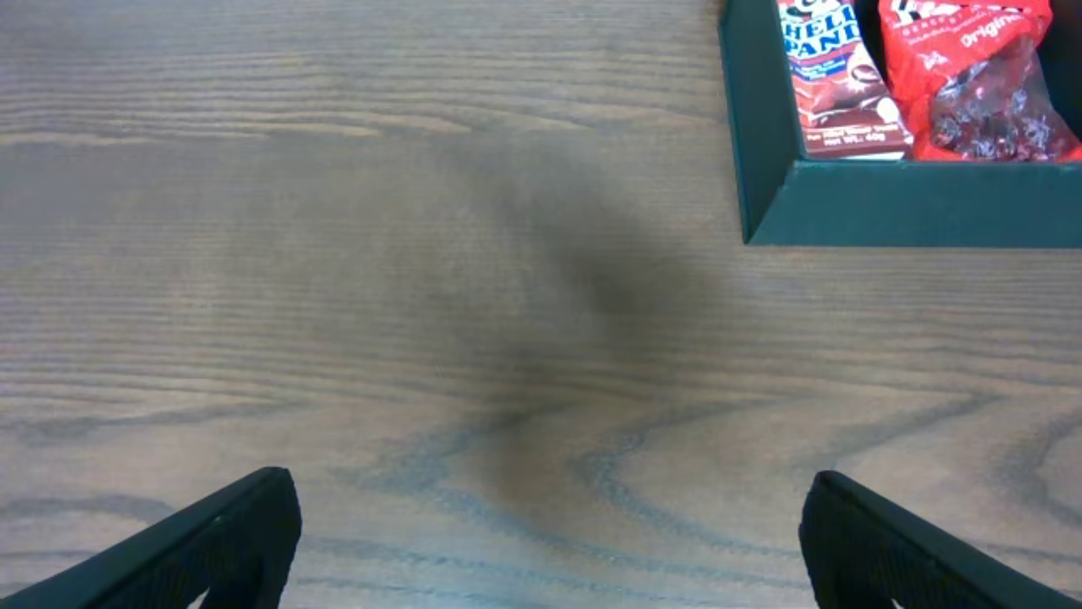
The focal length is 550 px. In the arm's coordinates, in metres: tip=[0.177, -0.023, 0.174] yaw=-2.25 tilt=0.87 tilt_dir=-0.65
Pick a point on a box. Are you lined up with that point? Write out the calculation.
Box: pixel (817, 202)
Spot straight below the gripper: (556, 529)
Gap right in the picture: about 0.131 m
Gap up in the picture: about 0.150 m
Picture right, in the arm's axes = (cos(yaw), sin(yaw)) = (cos(-2.25), sin(-2.25)) = (-0.628, -0.778)
Picture up, in the arm's axes = (-sin(yaw), cos(yaw)) = (0.778, -0.628)
Move = gap right * picture right + gap up * picture up = 0.131 * (-0.628, -0.778) + 0.150 * (0.778, -0.628) = (0.034, -0.196) m
New position = tip + move = (0.177, -0.023) + (0.034, -0.196) = (0.211, -0.219) m
Length of the move = sqrt(0.034^2 + (-0.196)^2) = 0.199 m
Lined up (within 0.02 m)? 0.199 >= 0.02, so no
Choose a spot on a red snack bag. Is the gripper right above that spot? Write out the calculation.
Red snack bag: pixel (964, 66)
Spot straight below the gripper: (556, 529)
Gap right in the picture: about 0.236 m
Gap up in the picture: about 0.246 m
Picture right, in the arm's axes = (cos(yaw), sin(yaw)) = (cos(-2.25), sin(-2.25)) = (-0.628, -0.778)
Picture up, in the arm's axes = (-sin(yaw), cos(yaw)) = (0.778, -0.628)
Move = gap right * picture right + gap up * picture up = 0.236 * (-0.628, -0.778) + 0.246 * (0.778, -0.628) = (0.043, -0.338) m
New position = tip + move = (0.177, -0.023) + (0.043, -0.338) = (0.220, -0.361) m
Length of the move = sqrt(0.043^2 + (-0.338)^2) = 0.341 m
Lined up (within 0.02 m)? 0.341 >= 0.02, so no
